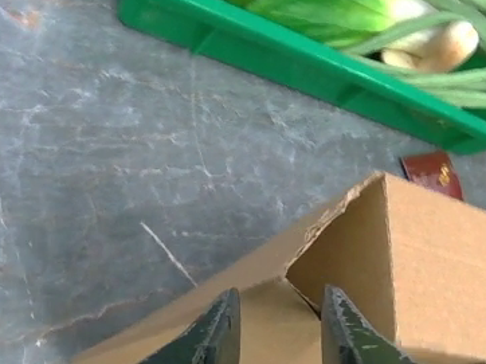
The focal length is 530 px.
Suppose the image were accidentally flipped top-to-bottom. On which side of centre would the paper box at (x=473, y=289) then be, right or left?
Right.
Would a gripper entering from the left border of the photo reach the small red packet at (x=431, y=171) sooner than one entering from the right border?
No.
